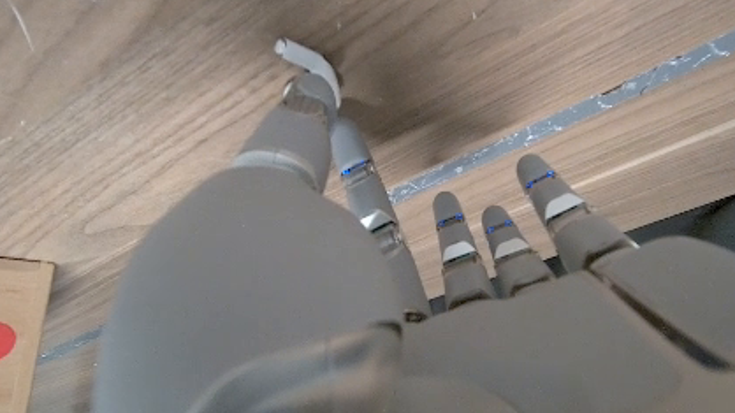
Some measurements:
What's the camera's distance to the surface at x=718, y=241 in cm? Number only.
38.6
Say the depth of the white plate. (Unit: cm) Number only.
no white plate in this image
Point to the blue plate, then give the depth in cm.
not in frame
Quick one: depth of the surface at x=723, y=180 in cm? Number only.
32.7
